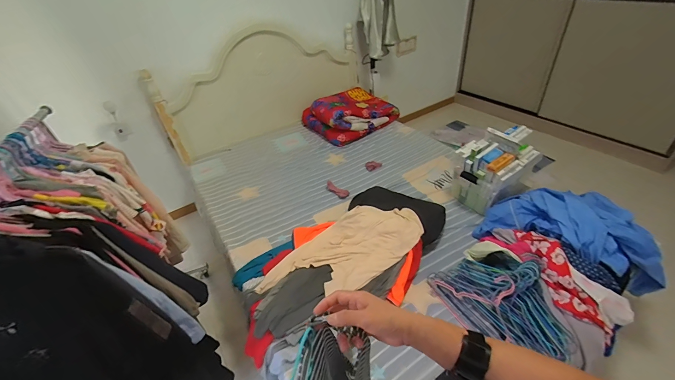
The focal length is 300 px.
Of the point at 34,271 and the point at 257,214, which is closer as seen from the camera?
the point at 34,271

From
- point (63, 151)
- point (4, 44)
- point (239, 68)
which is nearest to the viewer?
point (63, 151)

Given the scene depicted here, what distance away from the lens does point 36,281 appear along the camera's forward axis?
75.9 centimetres

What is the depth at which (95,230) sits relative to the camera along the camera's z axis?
0.89 m

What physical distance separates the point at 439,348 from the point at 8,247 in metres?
0.99

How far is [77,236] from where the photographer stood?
32.70 inches

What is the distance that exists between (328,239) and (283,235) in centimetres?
26.7

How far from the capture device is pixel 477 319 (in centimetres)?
107.9

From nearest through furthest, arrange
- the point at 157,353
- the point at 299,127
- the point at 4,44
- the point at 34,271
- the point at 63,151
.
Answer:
the point at 34,271
the point at 157,353
the point at 63,151
the point at 4,44
the point at 299,127

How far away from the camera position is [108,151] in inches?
45.65

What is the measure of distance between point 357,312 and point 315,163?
1.56m

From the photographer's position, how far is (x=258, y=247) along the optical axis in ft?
4.75

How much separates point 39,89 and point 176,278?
4.382ft

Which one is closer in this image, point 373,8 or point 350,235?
point 350,235

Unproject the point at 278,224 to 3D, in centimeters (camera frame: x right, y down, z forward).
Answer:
(-31.8, 18.6, 163.6)

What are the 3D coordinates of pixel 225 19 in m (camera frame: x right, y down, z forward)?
(-0.711, -1.082, 1.917)

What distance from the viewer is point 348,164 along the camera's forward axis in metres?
1.94

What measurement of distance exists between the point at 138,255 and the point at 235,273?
1.373 feet

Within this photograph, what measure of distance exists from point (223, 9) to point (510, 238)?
2.05 meters

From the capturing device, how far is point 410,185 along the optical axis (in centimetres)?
172.2

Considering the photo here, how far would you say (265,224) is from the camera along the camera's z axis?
1.65m

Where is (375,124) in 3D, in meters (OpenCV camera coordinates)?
(0.270, -0.468, 2.173)

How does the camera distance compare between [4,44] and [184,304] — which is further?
[4,44]
